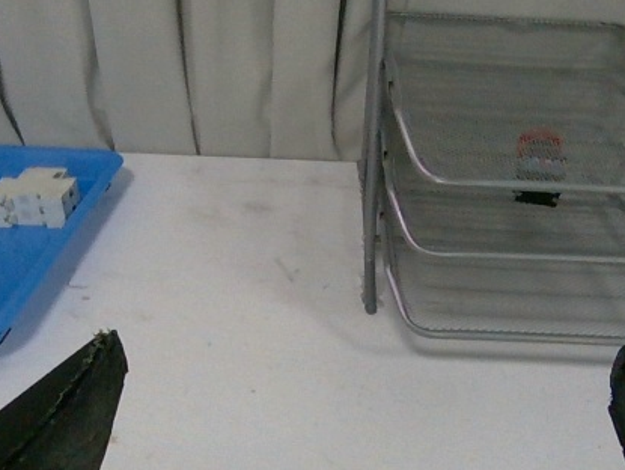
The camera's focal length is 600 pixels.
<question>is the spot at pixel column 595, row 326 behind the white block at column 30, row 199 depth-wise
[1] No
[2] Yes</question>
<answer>1</answer>
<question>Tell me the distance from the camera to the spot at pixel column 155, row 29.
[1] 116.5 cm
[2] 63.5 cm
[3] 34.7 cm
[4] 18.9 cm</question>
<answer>2</answer>
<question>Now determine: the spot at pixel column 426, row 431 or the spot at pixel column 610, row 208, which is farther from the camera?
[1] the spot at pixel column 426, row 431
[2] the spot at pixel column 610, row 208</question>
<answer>2</answer>
